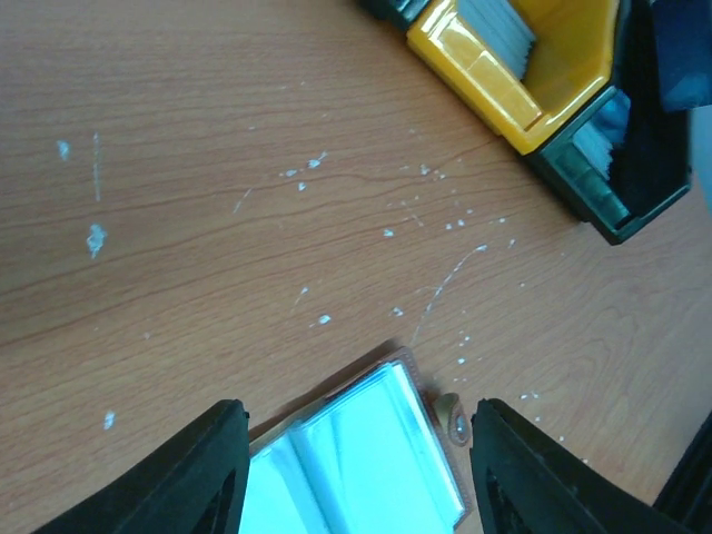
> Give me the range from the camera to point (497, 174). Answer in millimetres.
327 millimetres.
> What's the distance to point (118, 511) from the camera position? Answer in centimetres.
5.4 centimetres.
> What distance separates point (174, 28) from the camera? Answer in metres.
0.208 metres.
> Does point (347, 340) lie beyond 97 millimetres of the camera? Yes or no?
Yes.
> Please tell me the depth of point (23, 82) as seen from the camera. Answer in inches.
6.7 inches.
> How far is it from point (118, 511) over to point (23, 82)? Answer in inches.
7.3 inches.
